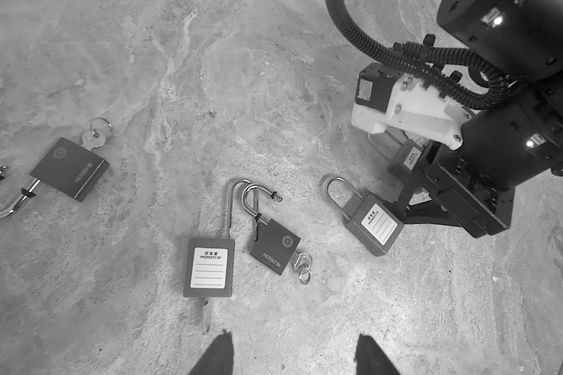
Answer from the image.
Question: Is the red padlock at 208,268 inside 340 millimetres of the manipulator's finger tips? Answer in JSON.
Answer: {"result": true}

